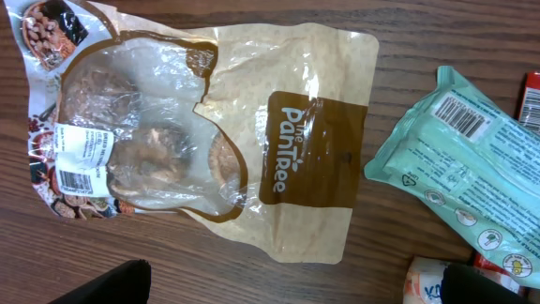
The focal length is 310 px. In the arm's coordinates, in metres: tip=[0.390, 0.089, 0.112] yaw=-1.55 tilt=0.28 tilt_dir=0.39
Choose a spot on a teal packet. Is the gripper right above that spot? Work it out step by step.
Teal packet: pixel (507, 187)
Spot straight below the gripper: (314, 193)
Gap right in the picture: about 0.107 m
Gap up in the picture: about 0.012 m
Picture right, in the arm's axes = (cos(yaw), sin(yaw)) = (cos(-1.55), sin(-1.55)) = (0.021, -1.000)
Picture up, in the arm's axes = (-sin(yaw), cos(yaw)) = (1.000, 0.021)
Move = gap right * picture right + gap up * picture up = 0.107 * (0.021, -1.000) + 0.012 * (1.000, 0.021) = (0.014, -0.107) m
Goal = tip + move = (0.390, 0.089) + (0.014, -0.107) = (0.404, -0.018) m
Distance to move = sqrt(0.014^2 + (-0.107)^2) = 0.108 m
Lined up (within 0.02 m)? 0.108 >= 0.02, so no
